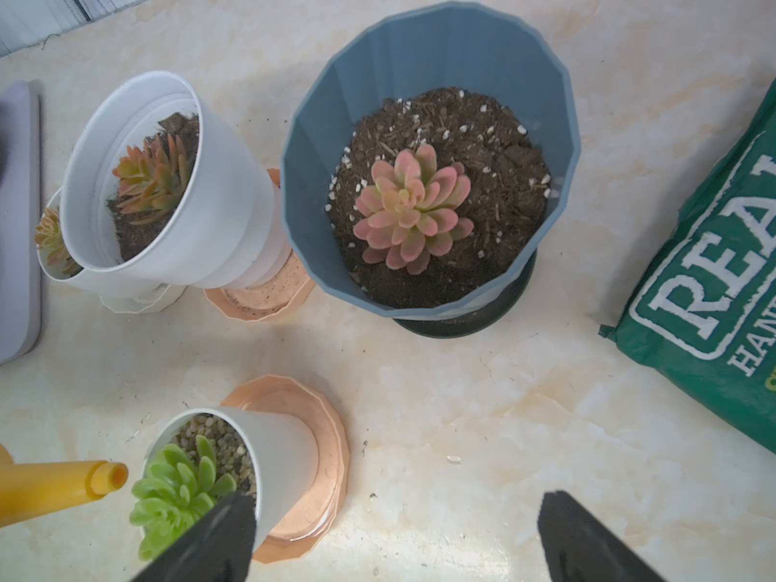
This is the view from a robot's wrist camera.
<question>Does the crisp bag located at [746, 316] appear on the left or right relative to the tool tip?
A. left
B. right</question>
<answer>B</answer>
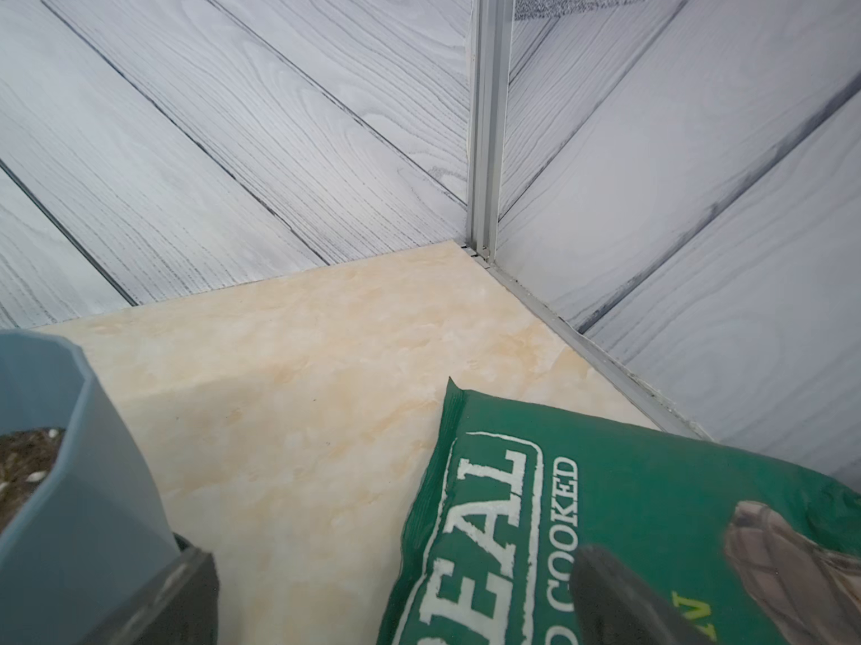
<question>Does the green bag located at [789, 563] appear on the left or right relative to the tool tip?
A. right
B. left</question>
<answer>A</answer>
